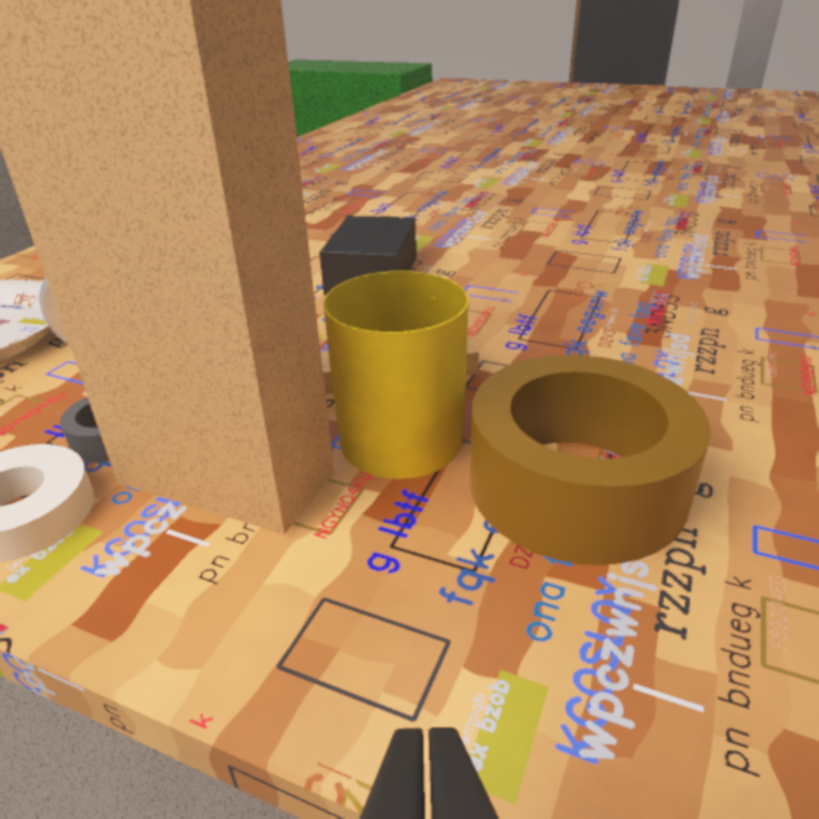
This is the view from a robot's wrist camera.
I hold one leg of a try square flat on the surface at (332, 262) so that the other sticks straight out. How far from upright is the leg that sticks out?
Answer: 90 degrees.
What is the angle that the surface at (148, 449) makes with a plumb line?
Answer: 0 degrees.
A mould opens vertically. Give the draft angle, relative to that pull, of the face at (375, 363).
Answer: 0 degrees.
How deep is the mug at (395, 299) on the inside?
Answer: 3.4 in.
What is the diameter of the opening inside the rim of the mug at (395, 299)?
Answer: 2.9 in.
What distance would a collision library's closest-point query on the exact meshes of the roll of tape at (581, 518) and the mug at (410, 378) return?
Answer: 0.4 in.
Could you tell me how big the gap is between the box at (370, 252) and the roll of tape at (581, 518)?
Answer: 8.0 in.
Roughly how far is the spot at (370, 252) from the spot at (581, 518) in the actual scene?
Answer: 12.6 in.
